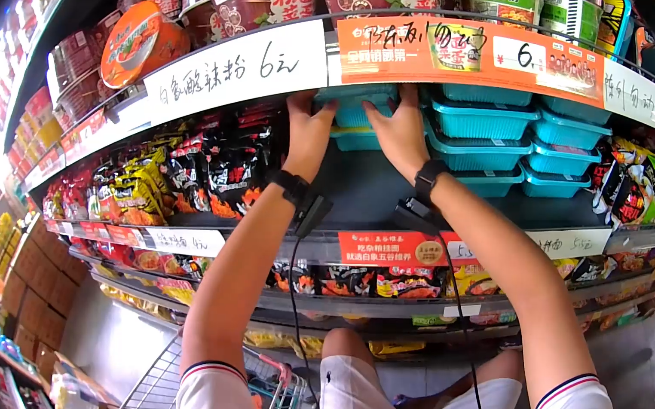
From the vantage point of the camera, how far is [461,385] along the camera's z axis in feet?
2.000

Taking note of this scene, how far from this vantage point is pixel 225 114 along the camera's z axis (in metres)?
0.609

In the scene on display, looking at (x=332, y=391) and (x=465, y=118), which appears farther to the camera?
(x=332, y=391)

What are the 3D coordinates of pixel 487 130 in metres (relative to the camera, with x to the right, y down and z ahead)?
(0.243, -0.117, 0.342)

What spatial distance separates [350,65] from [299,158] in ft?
0.516

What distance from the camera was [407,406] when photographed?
0.767 metres

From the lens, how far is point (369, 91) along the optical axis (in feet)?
1.290

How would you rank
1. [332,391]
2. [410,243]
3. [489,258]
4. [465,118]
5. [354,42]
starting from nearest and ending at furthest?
[354,42] < [489,258] < [465,118] < [410,243] < [332,391]

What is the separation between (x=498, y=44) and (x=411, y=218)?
24.6cm

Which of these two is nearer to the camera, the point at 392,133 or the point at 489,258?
the point at 489,258

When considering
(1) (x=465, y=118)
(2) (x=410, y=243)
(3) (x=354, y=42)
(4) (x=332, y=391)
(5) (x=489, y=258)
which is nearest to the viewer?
(3) (x=354, y=42)

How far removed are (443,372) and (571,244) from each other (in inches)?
36.94

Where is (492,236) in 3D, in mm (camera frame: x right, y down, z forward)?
(200, 38, 276)

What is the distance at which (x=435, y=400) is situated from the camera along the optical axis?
0.639m

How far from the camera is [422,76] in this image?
0.678 ft

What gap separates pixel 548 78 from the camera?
17.3cm

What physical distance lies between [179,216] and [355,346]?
0.572 metres

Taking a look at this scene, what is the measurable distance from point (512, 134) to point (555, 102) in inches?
3.97

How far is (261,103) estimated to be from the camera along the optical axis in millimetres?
614

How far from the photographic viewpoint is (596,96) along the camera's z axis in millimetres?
159

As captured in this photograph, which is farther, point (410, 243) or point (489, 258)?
point (410, 243)

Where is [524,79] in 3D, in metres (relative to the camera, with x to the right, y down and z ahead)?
(0.186, -0.125, 0.181)

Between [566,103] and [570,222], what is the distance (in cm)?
24.3
